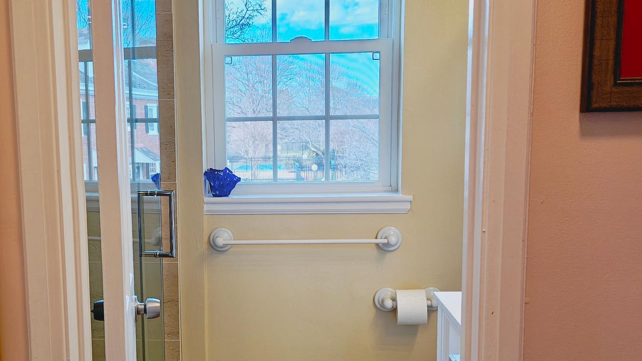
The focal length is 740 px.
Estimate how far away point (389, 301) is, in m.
2.594
